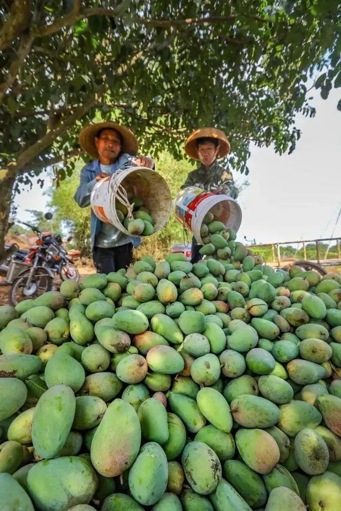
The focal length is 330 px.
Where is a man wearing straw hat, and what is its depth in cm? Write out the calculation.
Pixel: (103, 165)
Edge pixels: (106, 121), (108, 272)
Apparent size = √((108 − 106)² + (272 − 121)²) = 151 px
True size ≈ 104.2 cm
Distance from the camera = focal length × true size ÷ apparent size = 330 × 104.2 ÷ 151 = 227.7 cm
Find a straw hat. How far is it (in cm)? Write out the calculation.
Pixel: (98, 126)
Edge pixels: (79, 136), (136, 140)
Apparent size = √((136 − 79)² + (140 − 136)²) = 57 px
True size ≈ 40.9 cm
Distance from the camera = focal length × true size ÷ apparent size = 330 × 40.9 ÷ 57 = 236.8 cm
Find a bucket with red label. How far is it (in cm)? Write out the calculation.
Pixel: (201, 206)
Edge pixels: (173, 205), (241, 214)
Apparent size = √((241 − 173)² + (214 − 205)²) = 69 px
True size ≈ 37.7 cm
Distance from the camera = focal length × true size ÷ apparent size = 330 × 37.7 ÷ 69 = 180.3 cm
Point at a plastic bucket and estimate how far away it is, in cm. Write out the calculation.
Pixel: (133, 188)
Edge pixels: (90, 198), (169, 194)
Apparent size = √((169 − 90)² + (198 − 194)²) = 79 px
True size ≈ 41.8 cm
Distance from the camera = focal length × true size ÷ apparent size = 330 × 41.8 ÷ 79 = 174.6 cm
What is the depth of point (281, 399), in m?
1.03
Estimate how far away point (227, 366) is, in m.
1.09
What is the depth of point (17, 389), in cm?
93.7
